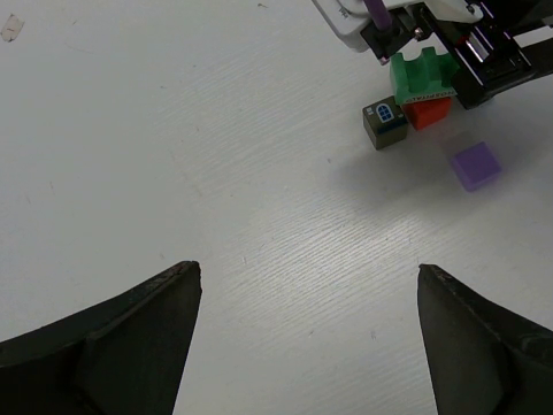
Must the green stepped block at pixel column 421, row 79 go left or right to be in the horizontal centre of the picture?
left
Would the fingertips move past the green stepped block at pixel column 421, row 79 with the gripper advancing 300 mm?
yes
